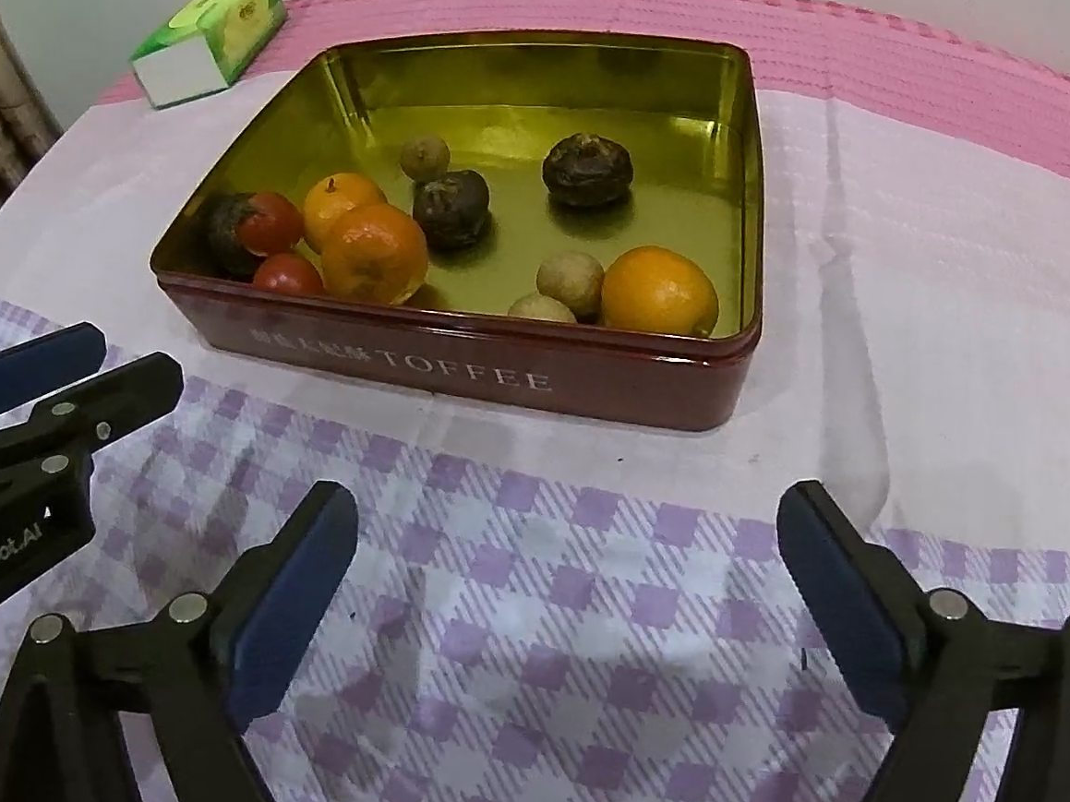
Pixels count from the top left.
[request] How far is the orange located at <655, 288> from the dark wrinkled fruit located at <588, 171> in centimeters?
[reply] 8 centimetres
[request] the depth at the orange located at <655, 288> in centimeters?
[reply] 18 centimetres
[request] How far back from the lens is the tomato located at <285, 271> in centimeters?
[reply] 21 centimetres
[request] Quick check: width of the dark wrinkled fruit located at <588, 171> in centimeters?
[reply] 4 centimetres
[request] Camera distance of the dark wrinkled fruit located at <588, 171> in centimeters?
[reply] 23 centimetres
